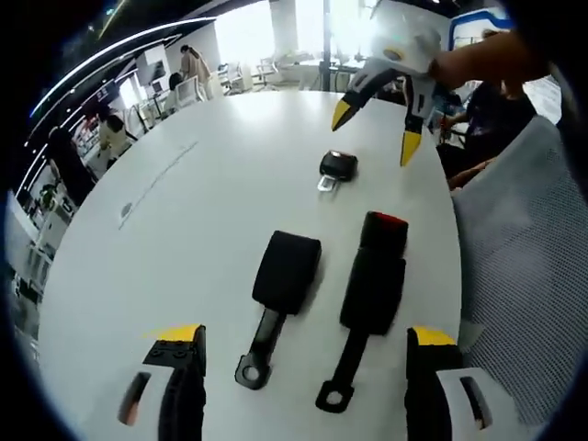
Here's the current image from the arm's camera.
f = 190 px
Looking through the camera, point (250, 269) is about 20.1 cm away.
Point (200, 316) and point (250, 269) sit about 7.7 cm from each other.
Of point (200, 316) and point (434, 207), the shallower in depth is point (200, 316).
